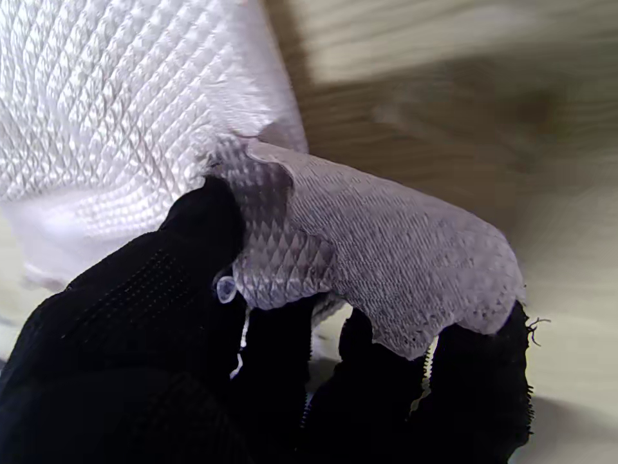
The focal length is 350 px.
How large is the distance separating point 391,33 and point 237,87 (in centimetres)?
3.2

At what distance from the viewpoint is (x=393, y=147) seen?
0.089 m

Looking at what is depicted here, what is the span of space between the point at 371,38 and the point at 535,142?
0.042m

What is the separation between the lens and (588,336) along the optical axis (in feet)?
0.452

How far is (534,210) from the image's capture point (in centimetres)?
9.6

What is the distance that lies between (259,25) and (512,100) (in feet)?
0.169

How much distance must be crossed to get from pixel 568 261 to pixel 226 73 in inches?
4.13

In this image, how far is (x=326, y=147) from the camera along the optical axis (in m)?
0.092

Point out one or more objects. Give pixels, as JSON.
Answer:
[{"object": "cloth", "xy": [127, 116]}]

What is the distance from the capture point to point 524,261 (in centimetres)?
11.3

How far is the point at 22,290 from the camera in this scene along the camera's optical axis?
0.261 m

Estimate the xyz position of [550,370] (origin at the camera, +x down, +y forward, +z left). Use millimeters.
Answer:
(59, 164, -102)

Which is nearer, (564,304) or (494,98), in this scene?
(494,98)

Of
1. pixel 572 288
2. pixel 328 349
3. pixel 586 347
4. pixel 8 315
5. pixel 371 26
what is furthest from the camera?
pixel 8 315

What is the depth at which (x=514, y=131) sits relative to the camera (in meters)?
0.081

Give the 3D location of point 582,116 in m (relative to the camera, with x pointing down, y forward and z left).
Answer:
(-0.022, 0.076, -0.052)

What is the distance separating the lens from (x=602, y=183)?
0.087 metres

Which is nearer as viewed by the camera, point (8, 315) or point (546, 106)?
point (546, 106)
